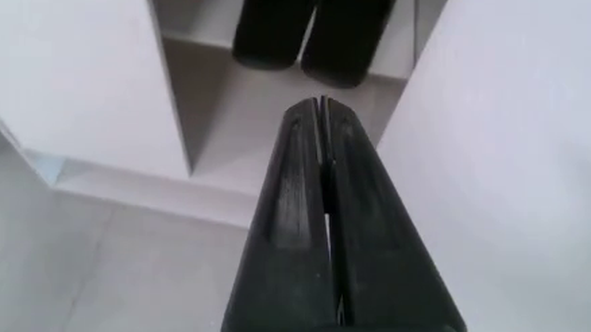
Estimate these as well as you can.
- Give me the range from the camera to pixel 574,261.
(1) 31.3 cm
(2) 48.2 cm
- 1
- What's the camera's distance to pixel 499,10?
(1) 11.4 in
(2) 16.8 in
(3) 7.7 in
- 1
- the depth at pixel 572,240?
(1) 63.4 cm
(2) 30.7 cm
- 2
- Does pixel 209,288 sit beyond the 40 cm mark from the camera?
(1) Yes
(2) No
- 1
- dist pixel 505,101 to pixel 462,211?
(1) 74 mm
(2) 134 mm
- 2
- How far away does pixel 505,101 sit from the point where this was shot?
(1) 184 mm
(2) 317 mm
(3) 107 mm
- 2
